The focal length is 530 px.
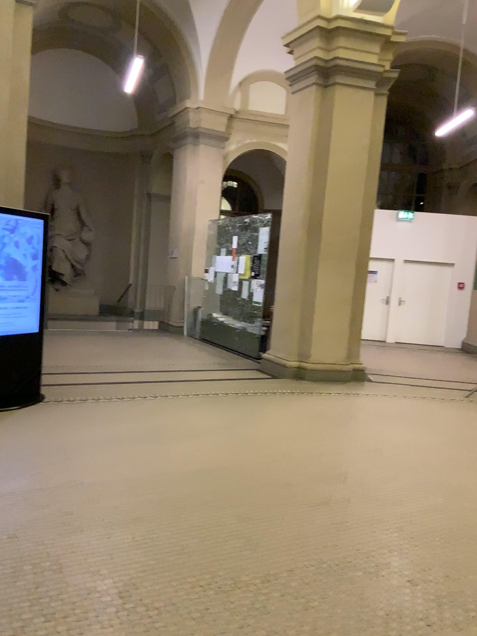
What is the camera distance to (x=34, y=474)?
3357 mm

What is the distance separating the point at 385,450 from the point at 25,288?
140 inches

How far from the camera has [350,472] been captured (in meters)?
3.81

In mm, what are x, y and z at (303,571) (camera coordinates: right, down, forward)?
(312, 1239, 2506)

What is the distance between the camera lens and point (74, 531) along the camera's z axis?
2.70 meters

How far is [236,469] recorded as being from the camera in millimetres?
3693

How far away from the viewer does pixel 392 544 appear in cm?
283

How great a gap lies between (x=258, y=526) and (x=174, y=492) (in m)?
0.62

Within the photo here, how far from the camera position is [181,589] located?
2.31 meters

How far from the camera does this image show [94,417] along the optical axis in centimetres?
460

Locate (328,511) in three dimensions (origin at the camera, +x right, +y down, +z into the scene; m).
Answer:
(0.54, 1.20, 3.15)

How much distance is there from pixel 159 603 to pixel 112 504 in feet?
3.01

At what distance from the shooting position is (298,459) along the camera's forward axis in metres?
3.98

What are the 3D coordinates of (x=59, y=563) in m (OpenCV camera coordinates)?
(-0.82, 1.16, 2.42)

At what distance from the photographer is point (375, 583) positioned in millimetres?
2451
